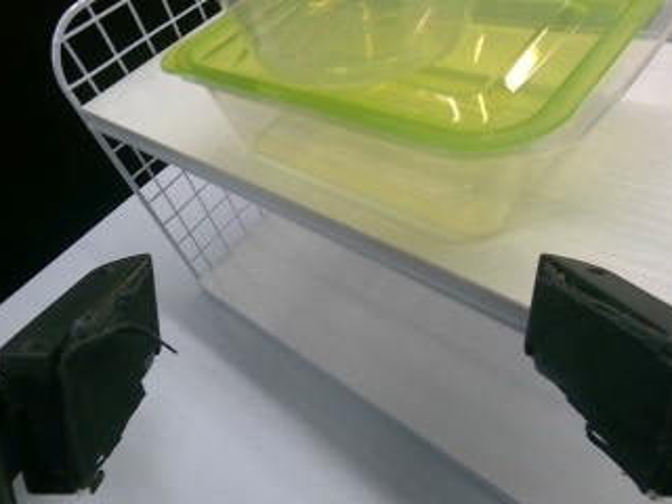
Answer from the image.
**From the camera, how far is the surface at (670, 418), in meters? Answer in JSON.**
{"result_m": 0.067}

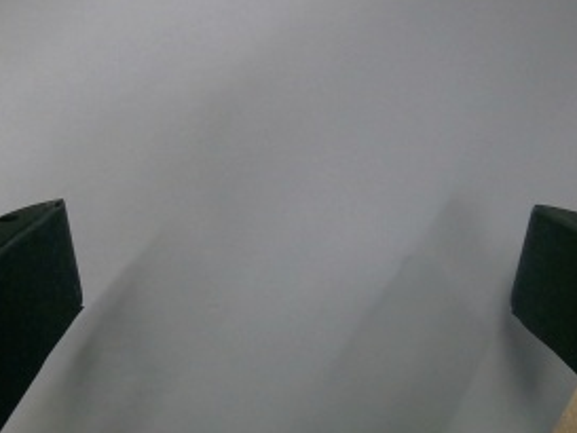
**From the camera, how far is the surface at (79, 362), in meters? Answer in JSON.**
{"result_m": 0.103}

